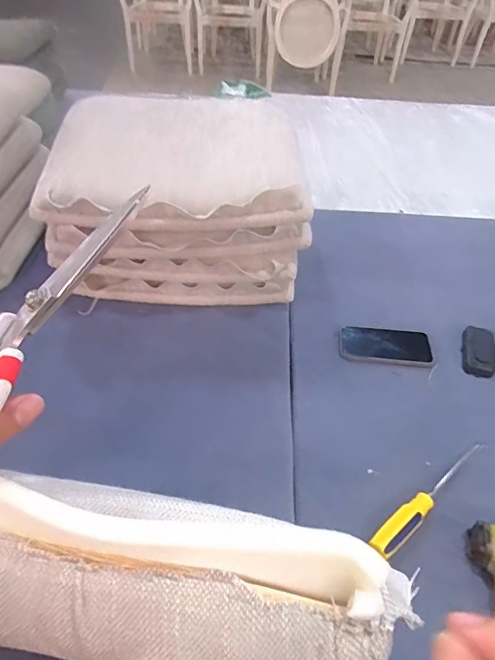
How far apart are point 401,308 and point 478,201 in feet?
2.941

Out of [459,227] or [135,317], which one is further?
[459,227]

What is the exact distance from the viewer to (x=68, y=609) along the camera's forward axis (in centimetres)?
19.7

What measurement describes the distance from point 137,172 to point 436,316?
2.065 feet

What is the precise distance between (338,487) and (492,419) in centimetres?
29.8

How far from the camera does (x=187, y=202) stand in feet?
2.355

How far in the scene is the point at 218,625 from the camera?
19.2cm

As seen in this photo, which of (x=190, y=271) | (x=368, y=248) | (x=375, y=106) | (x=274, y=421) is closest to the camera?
(x=274, y=421)

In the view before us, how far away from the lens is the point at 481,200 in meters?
1.568

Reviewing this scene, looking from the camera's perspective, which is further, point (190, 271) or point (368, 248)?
point (368, 248)

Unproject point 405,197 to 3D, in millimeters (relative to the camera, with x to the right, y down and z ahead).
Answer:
(545, -459, 1566)

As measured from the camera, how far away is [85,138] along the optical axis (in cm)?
81.7

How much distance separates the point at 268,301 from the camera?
86.8 cm

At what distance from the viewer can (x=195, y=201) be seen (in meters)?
0.723

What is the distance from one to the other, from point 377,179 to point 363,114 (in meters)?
0.711

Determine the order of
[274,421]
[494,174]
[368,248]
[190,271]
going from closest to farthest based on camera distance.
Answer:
[274,421] < [190,271] < [368,248] < [494,174]

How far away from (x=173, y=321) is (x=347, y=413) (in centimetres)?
35.8

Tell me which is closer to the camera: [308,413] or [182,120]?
[308,413]

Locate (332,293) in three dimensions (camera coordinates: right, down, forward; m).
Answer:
(0.174, -0.075, 0.931)

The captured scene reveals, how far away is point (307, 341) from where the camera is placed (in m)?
0.847

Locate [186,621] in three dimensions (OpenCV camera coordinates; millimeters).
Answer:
(-26, 124, 194)

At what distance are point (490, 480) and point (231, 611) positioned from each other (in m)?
0.614

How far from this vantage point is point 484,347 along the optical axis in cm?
83.1
